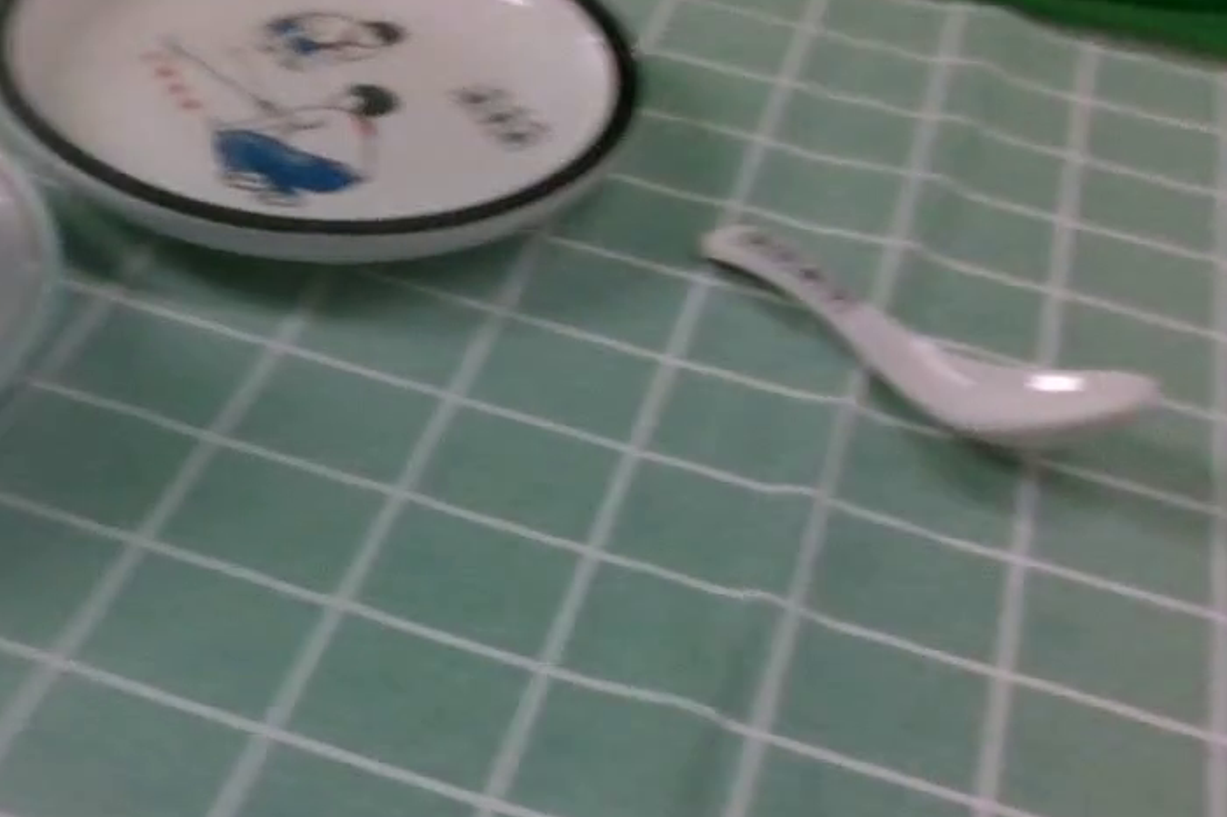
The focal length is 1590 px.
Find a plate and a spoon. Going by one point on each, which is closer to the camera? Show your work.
Plate: pixel (319, 120), depth ≈ 47.5 cm
Spoon: pixel (1021, 409), depth ≈ 39.7 cm
Comparison: 39.7 < 47.5
Answer: spoon
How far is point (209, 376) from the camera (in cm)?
40.1
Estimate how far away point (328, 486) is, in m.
0.379
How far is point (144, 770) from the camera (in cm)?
31.7
